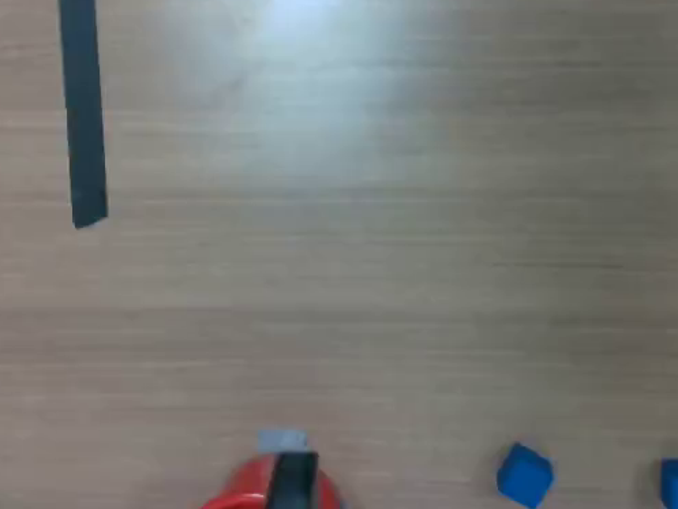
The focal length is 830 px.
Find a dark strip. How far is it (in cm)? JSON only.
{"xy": [83, 101], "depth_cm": 53.4}
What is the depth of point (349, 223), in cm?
52.9
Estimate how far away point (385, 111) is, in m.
0.52
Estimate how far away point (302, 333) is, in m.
0.54
